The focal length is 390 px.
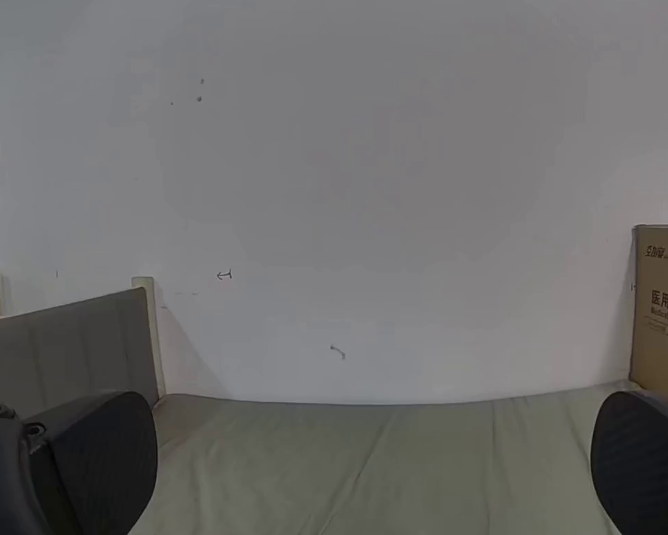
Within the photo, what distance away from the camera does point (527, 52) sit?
958 mm

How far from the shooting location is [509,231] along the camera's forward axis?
3.394 feet

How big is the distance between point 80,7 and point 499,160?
1.716 m

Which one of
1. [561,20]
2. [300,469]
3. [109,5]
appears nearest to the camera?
[300,469]

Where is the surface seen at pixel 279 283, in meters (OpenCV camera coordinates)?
(-0.159, 0.048, 1.140)

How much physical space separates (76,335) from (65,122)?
2.902 ft

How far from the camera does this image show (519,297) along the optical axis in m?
1.050

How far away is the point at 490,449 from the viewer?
2.649 feet

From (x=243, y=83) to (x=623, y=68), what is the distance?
4.038 feet

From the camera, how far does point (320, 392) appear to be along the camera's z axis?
115.6 centimetres

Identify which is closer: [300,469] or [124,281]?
[300,469]

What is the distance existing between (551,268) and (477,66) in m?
0.642

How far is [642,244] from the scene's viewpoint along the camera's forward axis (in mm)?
938

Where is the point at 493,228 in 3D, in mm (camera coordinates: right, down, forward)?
(451, -104, 1040)

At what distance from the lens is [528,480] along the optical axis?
663 millimetres

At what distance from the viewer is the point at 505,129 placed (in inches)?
39.41

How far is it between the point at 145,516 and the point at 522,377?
1040mm

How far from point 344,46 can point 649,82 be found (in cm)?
102.4

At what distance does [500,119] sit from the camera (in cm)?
100.0

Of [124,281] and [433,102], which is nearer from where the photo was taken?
[433,102]

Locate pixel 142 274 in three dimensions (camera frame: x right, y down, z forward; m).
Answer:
(-0.633, 0.037, 1.203)

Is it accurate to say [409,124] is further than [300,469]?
Yes

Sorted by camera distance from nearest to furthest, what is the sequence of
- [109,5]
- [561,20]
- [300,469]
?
[300,469], [561,20], [109,5]
